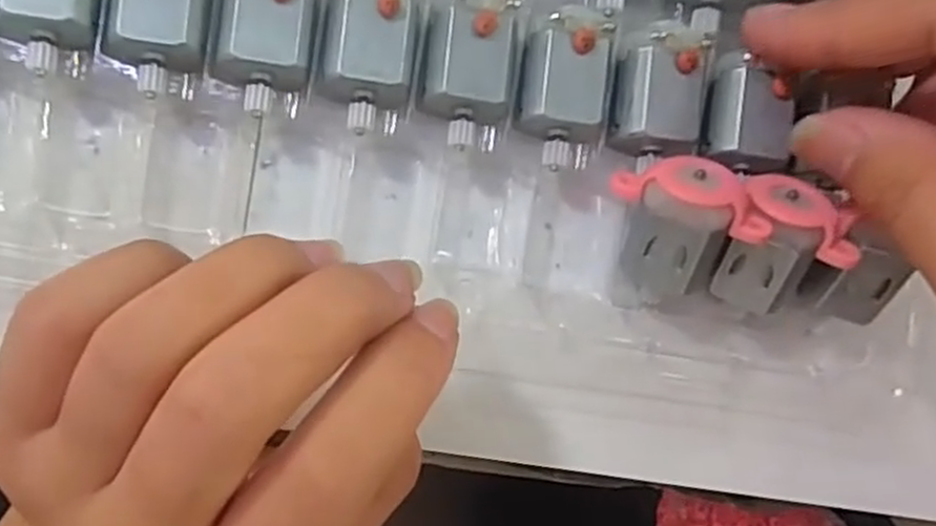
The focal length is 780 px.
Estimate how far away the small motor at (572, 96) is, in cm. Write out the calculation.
Edges: (577, 5), (554, 168)
True size ≈ 3.7 cm
Apparent size = √((577 − 554)² + (168 − 5)²) = 165 px
Distance from the camera = focal length × true size / apparent size = 780 × 3.7 / 165 = 17.5 cm
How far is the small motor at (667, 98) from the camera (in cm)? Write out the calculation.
Edges: (671, 21), (650, 156)
True size ≈ 3.1 cm
Apparent size = √((671 − 650)² + (156 − 21)²) = 137 px
Distance from the camera = focal length × true size / apparent size = 780 × 3.1 / 137 = 17.6 cm
